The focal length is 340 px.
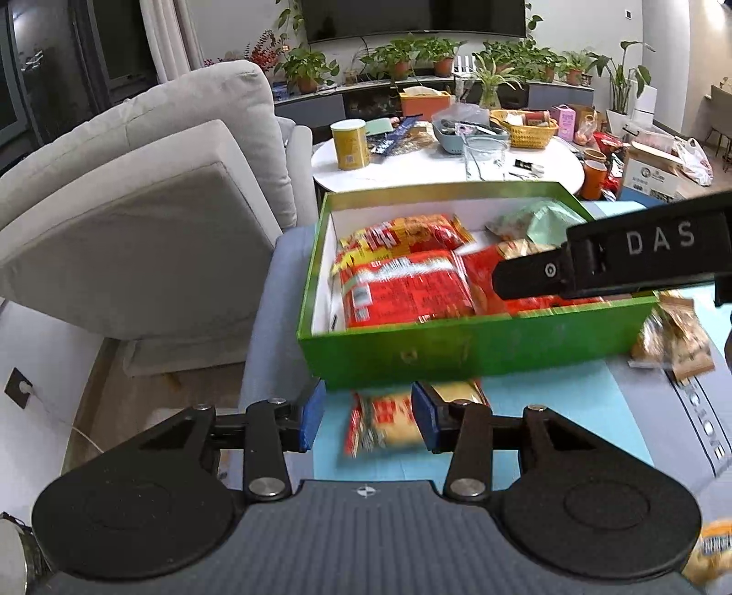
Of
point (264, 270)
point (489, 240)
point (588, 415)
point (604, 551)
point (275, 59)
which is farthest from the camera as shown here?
point (275, 59)

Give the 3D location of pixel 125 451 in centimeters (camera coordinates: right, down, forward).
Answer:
(-5.7, 3.4, 6.1)

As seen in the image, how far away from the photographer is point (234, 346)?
2.459ft

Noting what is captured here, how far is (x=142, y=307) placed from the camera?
0.554 metres

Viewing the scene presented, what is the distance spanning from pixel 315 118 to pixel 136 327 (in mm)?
1849

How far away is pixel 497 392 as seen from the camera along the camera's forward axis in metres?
0.243

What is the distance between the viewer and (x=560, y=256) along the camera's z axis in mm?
108

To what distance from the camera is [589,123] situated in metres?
1.891

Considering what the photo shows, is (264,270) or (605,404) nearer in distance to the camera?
(605,404)

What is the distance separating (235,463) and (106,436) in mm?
939

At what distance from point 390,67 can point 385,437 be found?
2311 millimetres

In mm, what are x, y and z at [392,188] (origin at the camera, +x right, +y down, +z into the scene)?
(28, -129, 357)

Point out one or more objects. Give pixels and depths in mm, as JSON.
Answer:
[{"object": "yellow can", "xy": [349, 144], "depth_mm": 763}, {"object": "grey sofa", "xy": [137, 206], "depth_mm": 312}, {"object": "yellow-red pack", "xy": [393, 420], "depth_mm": 217}, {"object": "red pack", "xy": [406, 293], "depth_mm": 257}, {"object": "open green box", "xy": [457, 347], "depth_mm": 226}, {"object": "white round table", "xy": [411, 169], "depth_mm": 775}]

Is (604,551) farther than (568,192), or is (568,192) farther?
(568,192)

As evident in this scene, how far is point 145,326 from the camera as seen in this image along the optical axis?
2.103ft

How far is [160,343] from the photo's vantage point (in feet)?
2.503

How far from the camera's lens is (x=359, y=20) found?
5.490ft

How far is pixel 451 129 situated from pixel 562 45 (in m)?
2.316
